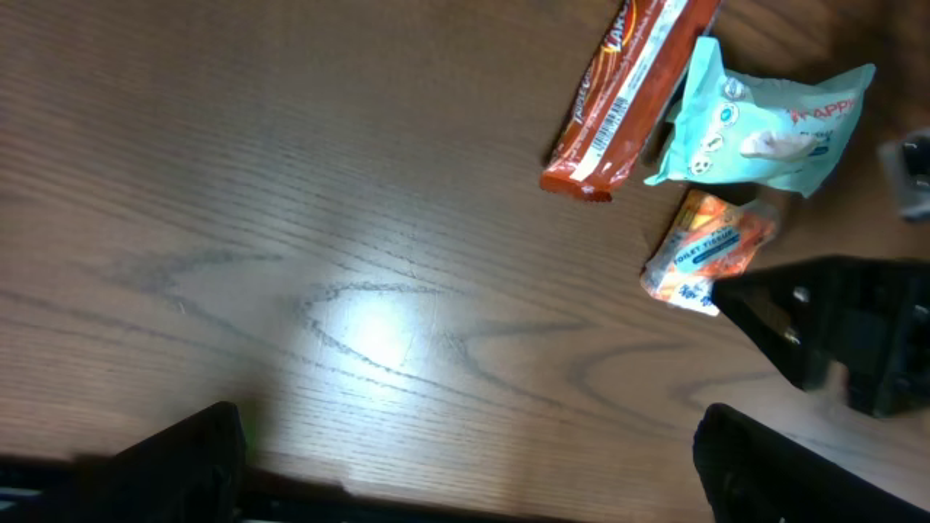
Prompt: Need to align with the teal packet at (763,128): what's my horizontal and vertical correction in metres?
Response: right 0.164 / up 0.025

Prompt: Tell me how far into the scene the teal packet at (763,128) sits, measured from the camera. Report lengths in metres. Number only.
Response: 0.259

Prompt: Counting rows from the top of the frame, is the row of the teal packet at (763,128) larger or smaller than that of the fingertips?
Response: smaller

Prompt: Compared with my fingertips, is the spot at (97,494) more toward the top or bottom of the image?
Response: bottom

